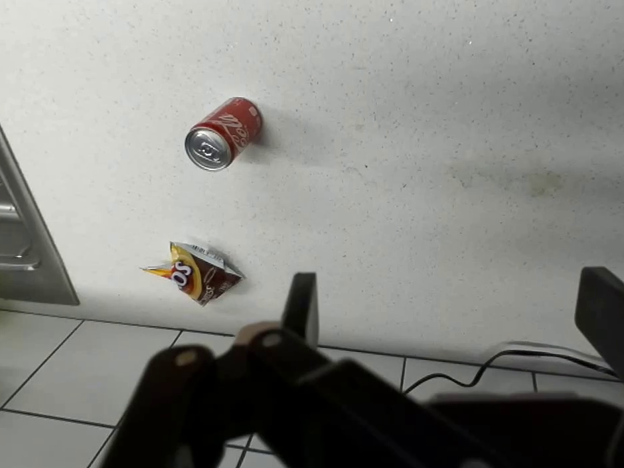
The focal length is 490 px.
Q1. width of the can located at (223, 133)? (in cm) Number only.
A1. 5.3

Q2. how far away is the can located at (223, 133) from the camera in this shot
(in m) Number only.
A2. 0.536

